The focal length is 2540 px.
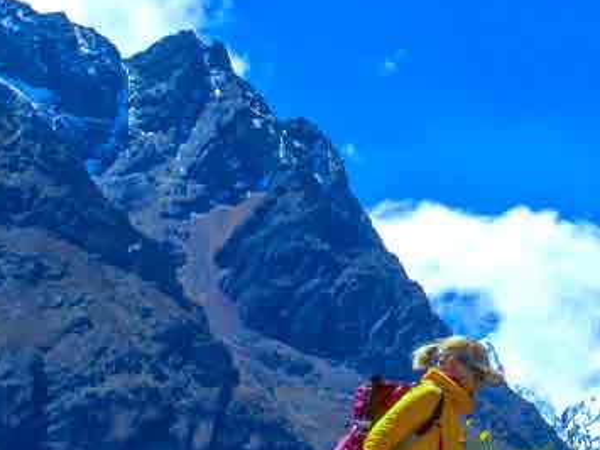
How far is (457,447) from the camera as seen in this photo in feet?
29.1

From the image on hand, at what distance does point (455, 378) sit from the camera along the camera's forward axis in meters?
8.95

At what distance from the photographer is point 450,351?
8.94 m

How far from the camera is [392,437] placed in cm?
878

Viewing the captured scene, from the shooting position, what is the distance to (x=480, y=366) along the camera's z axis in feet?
29.4
